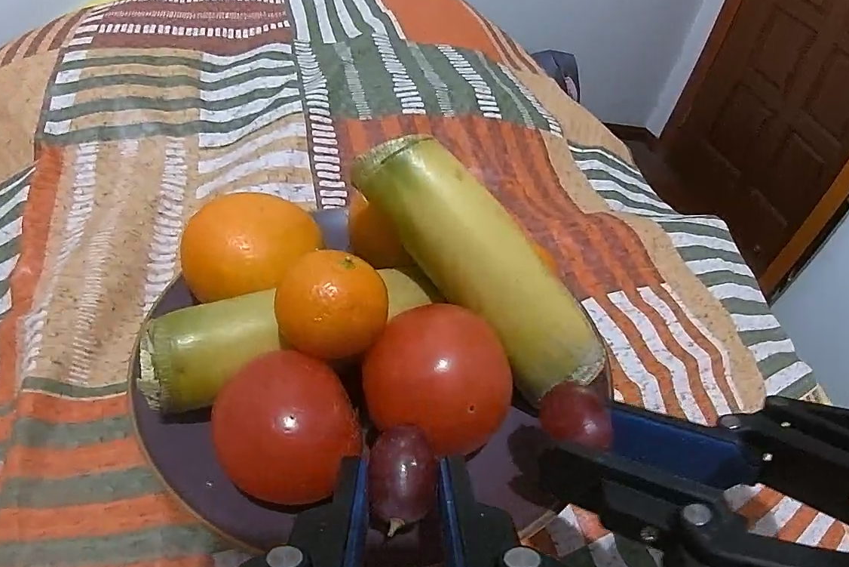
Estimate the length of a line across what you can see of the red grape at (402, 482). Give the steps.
True size: about 2.7 cm
Edges: (400, 527), (405, 426)
Size in pixels = sqrt((405 - 400)^2 + (527 - 426)^2) = 101 px
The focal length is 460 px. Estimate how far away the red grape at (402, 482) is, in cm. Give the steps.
Distance = focal length * true size / size in pixels = 460 * 2.7 / 101 = 12.3 cm
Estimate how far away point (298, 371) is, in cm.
12.7
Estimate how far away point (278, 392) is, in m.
0.123
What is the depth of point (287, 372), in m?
0.126
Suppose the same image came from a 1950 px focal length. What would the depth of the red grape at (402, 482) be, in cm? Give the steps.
Distance = focal length * true size / size in pixels = 1950 * 2.7 / 101 = 52.1 cm
